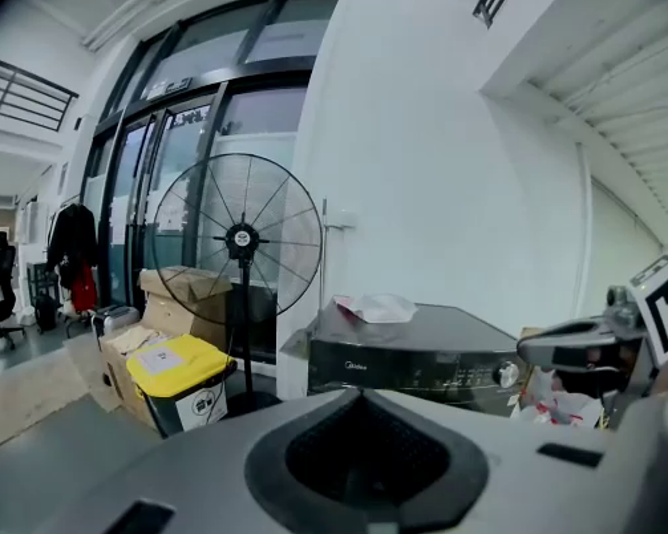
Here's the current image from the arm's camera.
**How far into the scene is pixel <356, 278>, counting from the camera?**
About 1158 millimeters.

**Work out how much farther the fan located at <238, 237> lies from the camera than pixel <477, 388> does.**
About 524 millimeters.

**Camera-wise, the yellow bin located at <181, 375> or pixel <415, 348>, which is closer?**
Pixel <415, 348>.

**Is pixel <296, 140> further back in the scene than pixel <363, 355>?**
Yes.

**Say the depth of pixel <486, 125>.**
About 1031 millimeters.

